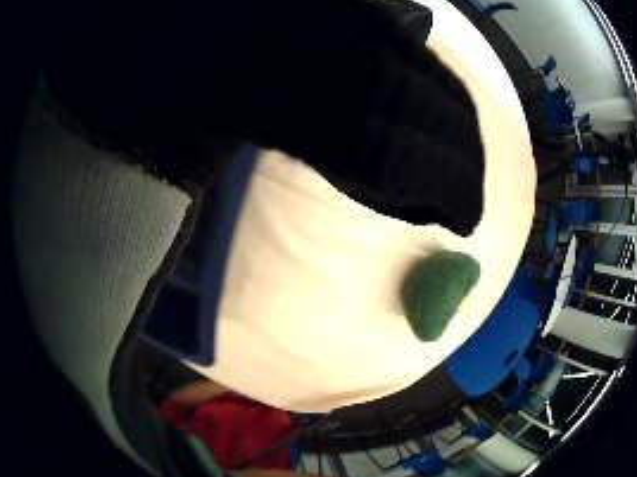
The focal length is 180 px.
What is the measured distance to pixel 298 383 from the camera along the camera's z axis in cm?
27.0

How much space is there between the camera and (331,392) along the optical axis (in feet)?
0.938

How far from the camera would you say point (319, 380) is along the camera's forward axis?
27.8cm

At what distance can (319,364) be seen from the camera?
0.898ft

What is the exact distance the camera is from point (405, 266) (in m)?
0.276
